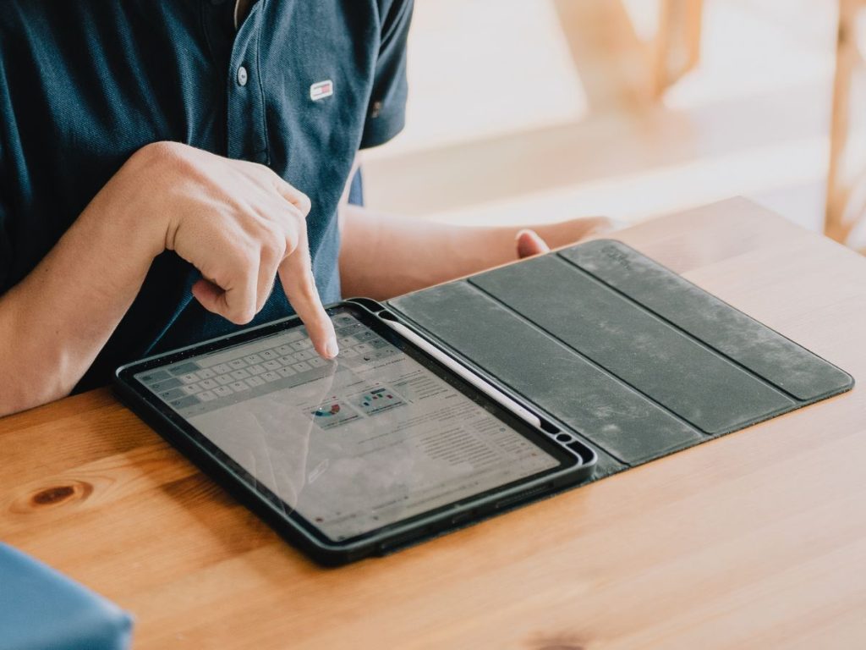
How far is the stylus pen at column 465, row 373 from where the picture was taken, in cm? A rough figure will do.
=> 123 centimeters
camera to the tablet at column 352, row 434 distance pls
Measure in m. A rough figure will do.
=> 1.18 meters
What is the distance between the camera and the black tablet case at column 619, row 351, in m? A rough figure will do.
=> 1.28 meters
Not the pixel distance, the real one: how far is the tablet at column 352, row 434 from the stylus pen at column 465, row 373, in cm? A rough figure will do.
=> 10 centimeters
